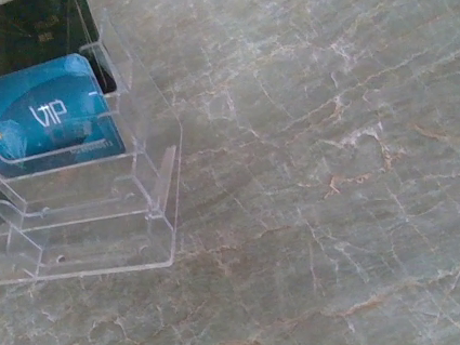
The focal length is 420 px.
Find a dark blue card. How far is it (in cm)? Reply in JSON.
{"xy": [41, 108], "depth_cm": 22.7}
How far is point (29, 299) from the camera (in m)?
0.276
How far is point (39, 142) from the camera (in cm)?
24.0
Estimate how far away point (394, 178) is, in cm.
22.3
